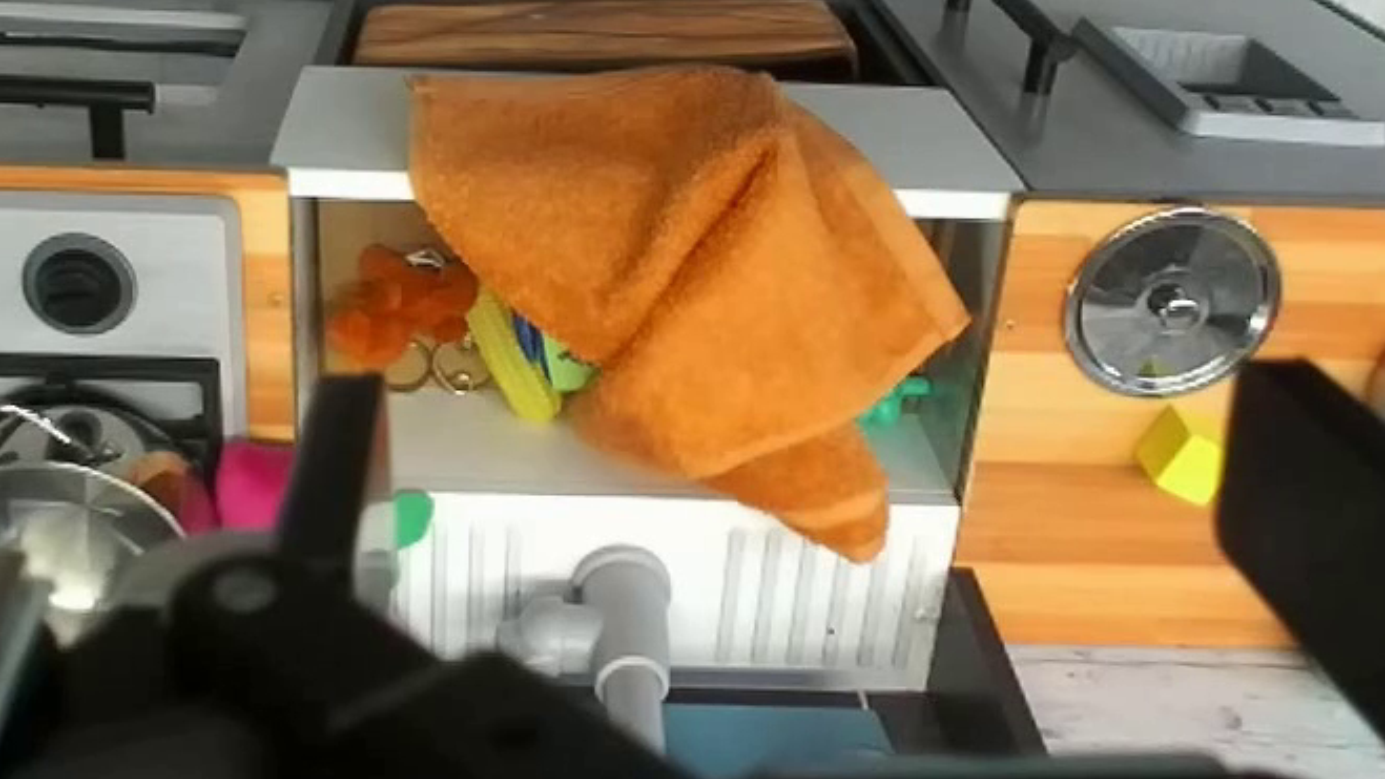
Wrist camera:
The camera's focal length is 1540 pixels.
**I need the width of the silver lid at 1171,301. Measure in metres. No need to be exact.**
I'd estimate 0.10 m.

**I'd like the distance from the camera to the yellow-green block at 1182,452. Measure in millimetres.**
The camera is 751 mm from the yellow-green block at 1182,452.

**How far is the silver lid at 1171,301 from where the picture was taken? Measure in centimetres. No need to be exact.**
Looks like 73 cm.

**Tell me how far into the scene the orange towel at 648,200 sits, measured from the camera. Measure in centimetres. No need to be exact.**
That's 70 cm.

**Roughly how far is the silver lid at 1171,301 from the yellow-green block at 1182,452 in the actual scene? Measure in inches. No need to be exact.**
Roughly 3 in in a straight line.

